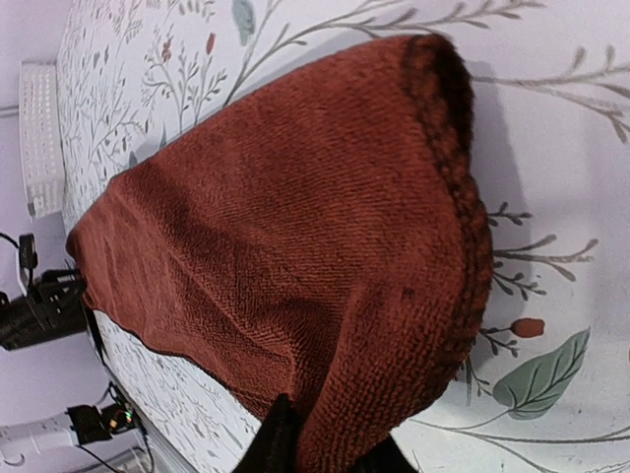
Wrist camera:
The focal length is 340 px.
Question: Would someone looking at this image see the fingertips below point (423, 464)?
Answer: no

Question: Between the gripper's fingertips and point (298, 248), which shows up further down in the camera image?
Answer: the gripper's fingertips

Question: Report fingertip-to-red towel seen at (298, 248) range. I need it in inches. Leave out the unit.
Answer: 2.0

